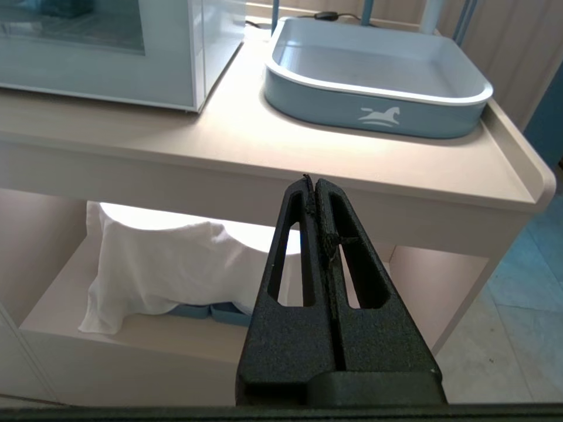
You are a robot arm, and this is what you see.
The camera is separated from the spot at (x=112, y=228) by 28.7in.
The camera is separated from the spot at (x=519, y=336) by 57.5in.
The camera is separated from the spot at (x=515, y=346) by 56.2in.
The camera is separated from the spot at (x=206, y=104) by 22.0in.
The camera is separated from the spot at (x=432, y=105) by 20.3in.
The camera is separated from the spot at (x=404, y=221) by 19.2in.
